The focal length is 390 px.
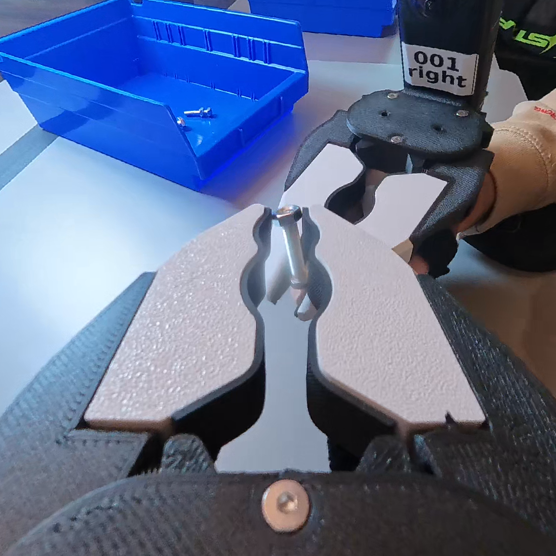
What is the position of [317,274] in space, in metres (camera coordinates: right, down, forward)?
(0.010, -0.001, 0.099)

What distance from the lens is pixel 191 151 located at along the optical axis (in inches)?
13.22

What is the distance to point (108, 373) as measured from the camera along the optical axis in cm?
7.4

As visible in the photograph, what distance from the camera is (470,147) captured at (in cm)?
18.1

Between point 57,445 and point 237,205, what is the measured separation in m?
0.329

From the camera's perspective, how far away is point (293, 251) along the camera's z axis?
0.149 metres

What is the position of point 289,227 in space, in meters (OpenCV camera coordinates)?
(0.005, -0.019, 0.142)

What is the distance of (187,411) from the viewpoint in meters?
0.068

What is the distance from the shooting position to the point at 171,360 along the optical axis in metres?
0.076

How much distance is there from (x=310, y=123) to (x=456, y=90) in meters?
0.285

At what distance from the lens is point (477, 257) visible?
0.323 m

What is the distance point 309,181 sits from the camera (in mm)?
187

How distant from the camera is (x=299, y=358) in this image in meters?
0.277

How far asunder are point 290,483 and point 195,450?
0.052ft

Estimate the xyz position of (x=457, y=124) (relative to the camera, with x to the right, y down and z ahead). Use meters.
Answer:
(0.092, -0.079, 0.192)
